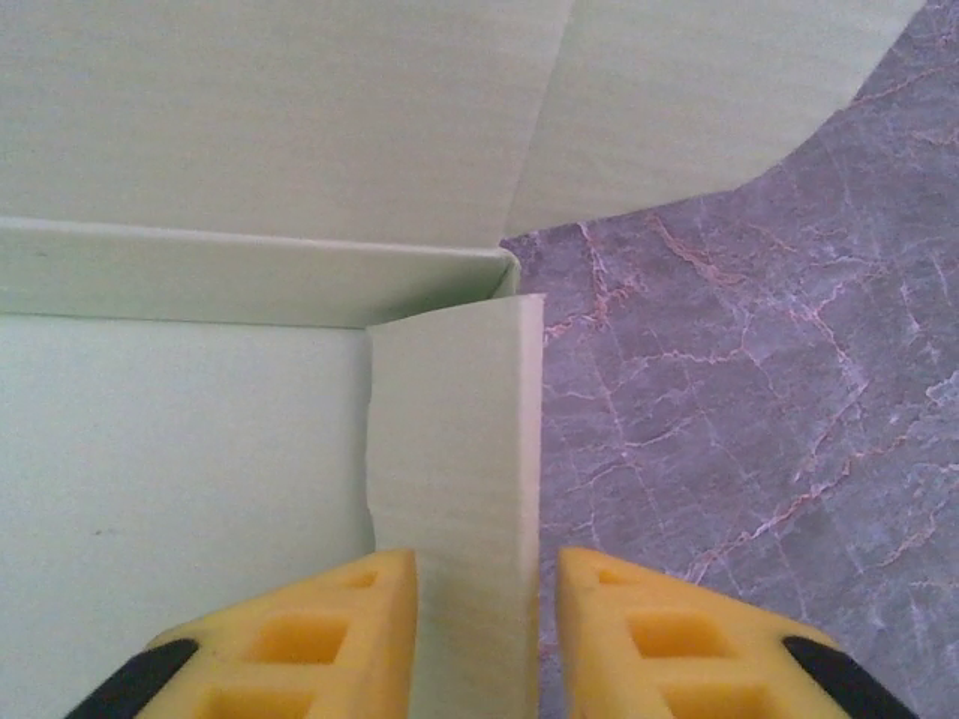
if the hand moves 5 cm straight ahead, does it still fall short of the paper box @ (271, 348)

no

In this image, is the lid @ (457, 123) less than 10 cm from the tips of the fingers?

yes

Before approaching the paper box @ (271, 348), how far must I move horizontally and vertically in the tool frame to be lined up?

left 4.4 cm / up 2.1 cm

